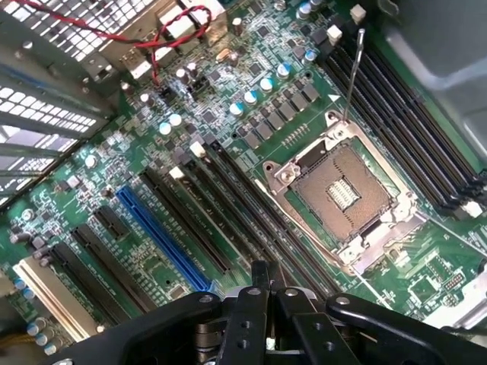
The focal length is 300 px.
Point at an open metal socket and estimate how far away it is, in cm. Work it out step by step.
Location: (346, 190)
Endpoints: (305, 148), (383, 244)
Size in the image = sqrt((383 - 305)^2 + (244 - 148)^2) = 124 px
Real size ≈ 8.3 cm
Distance from the camera = focal length * real size / size in the image = 300 * 8.3 / 124 = 20.1 cm
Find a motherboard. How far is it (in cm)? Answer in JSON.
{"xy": [228, 115], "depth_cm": 20.8}
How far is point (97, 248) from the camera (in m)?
0.20
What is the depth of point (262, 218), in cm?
20.7
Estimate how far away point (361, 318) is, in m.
0.10
